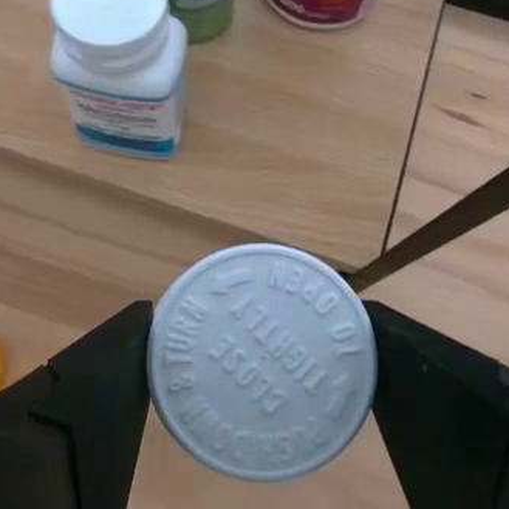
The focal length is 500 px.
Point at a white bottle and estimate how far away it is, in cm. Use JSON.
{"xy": [119, 37], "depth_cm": 16.3}
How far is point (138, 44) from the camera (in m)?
0.165
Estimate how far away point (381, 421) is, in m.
0.095
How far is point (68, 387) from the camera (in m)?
0.067
